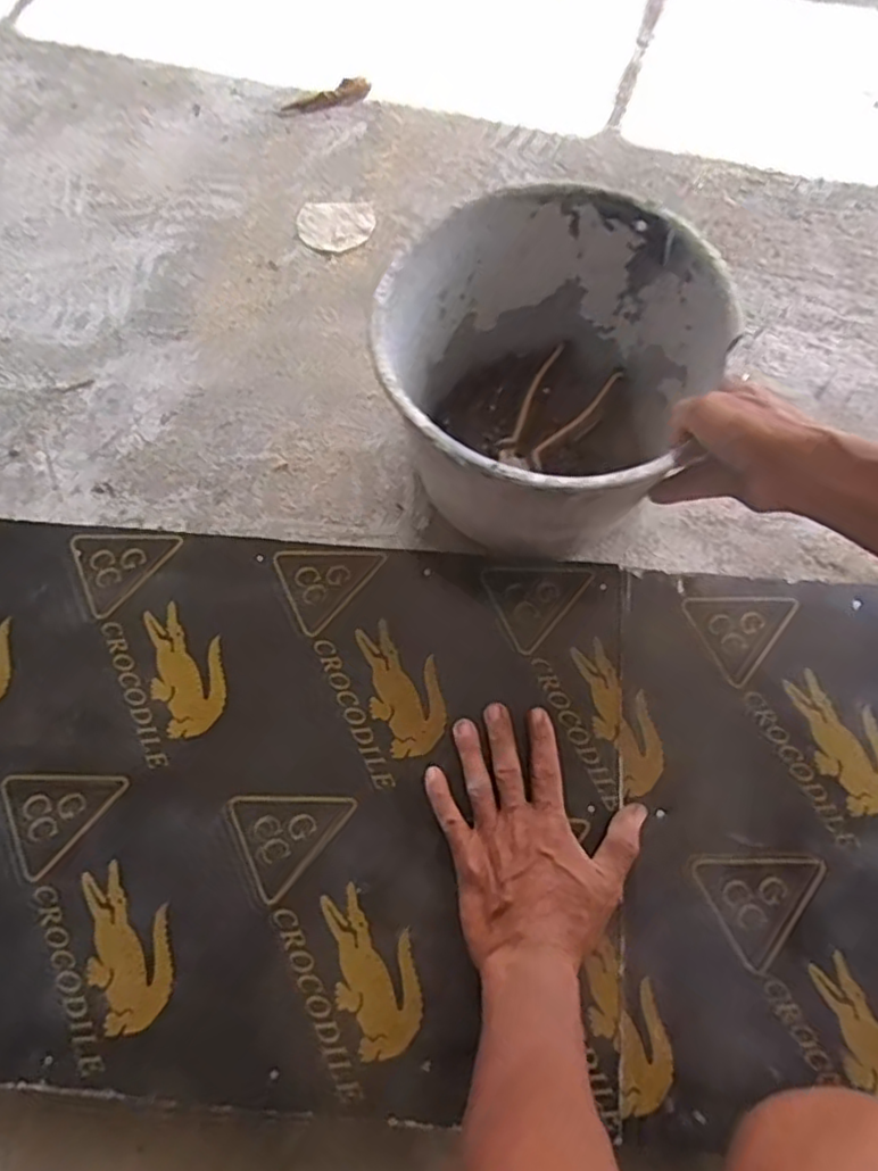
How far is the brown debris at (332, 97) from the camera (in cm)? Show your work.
Edges: (282, 115), (368, 81)
True span ≈ 11.3 cm
Apparent span = sqrt((368 - 282)^2 + (115 - 81)^2) = 92 px
Focal length ≈ 740 px
Depth = focal length * true span / apparent span = 740 * 11.3 / 92 = 90.9 cm
